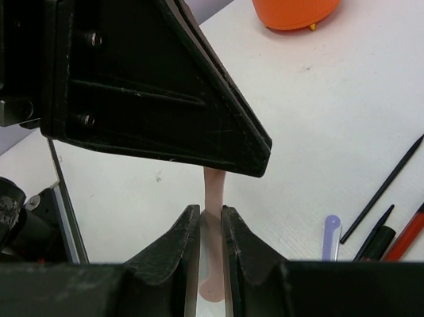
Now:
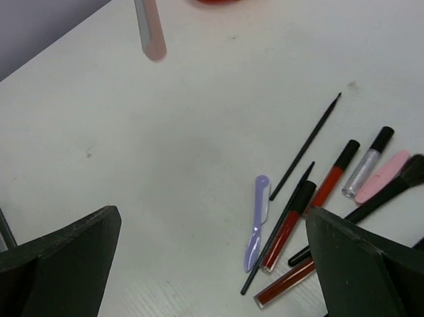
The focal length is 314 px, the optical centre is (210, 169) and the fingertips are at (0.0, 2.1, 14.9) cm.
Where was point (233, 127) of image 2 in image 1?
[304, 161]
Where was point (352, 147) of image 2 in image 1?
out of view
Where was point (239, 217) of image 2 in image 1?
[305, 257]
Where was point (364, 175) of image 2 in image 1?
out of view
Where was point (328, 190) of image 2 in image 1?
[410, 239]
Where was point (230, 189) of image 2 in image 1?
[297, 227]
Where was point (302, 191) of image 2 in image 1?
[378, 237]
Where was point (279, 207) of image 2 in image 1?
[350, 251]
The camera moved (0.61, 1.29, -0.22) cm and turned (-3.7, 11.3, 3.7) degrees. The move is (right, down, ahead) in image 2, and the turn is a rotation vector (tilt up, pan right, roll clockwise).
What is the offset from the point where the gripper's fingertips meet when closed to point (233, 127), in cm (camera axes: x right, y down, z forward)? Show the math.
In image 1: (304, 161)
Lens distortion: small
Corrected for the turn = (304, 161) rotated by (3.7, -11.3, -3.7) degrees = (238, 137)
Shift in y = 137 − 127 = 10 px
Pixels from centre = 137 − 169 = -32 px
Depth = (focal length × move down − pixels from centre × move ahead) ÷ shift = (314 × 1.29 − (-32) × (-0.22)) ÷ 10 = (405.06 − 7.04) ÷ 10 = 398.02 ÷ 10 = 39.8 cm
Right of the camera = (x − centre x) × depth ÷ focal length = (233 − 210) × 39.8 ÷ 314 = 2.9 cm
Down from the camera = (y − centre y) × depth ÷ focal length = (127 − 169) × 39.8 ÷ 314 = -5.3 cm
From the fingertips = (right, down, depth) − fingertips = (2.9, -5.3, 39.8) − (0.0, 2.1, 14.9) = (2.9, -7.4, 24.9) cm
Between the fingers? no
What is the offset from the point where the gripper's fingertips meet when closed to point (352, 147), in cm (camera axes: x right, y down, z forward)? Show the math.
In image 1: out of view, so can't triangulate
Estimated depth ≈ 33.3 cm
Right of the camera ≈ 15.2 cm
Down from the camera ≈ -2.4 cm
From the fingertips = (right, down, depth) − fingertips = (15.2, -2.4, 33.3) − (0.0, 2.1, 14.9) = (15.2, -4.5, 18.4) cm
Between the fingers? no
